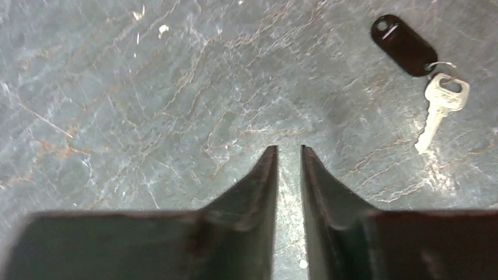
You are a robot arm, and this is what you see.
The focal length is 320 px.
### In the image, should the black key tag move up or down to reach the silver key?
down

### In the frame, are the gripper jaws left or right of the black key tag?
left

### State which way the silver key must move sideways for it to be horizontally centred in the photo.
left

